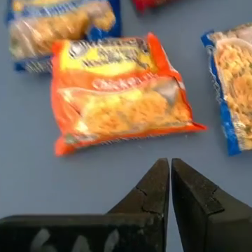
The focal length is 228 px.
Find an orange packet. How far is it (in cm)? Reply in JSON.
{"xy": [122, 91], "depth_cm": 20.1}
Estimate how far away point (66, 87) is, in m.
0.216
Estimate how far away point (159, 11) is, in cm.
27.3
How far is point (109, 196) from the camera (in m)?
0.215
